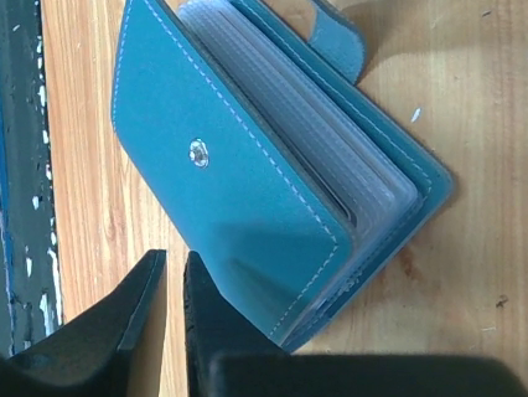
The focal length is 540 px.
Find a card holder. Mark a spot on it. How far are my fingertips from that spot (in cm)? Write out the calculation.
Where the fingertips would meet: pixel (172, 263), depth ≈ 14.9 cm
Card holder: pixel (295, 182), depth ≈ 11.9 cm
Ahead = object depth - fingertip depth = 11.9 - 14.9 = -3.0 cm
Right of the fingertips ≈ 2.9 cm
Down from the fingertips ≈ -2.2 cm
Straight-line distance = √(ahead² + right² + down²) = √((-3.0)² + 2.9² + (-2.2)²) = 4.7 cm
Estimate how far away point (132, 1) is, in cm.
16.1
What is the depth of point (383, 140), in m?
0.142
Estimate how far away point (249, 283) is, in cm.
14.4
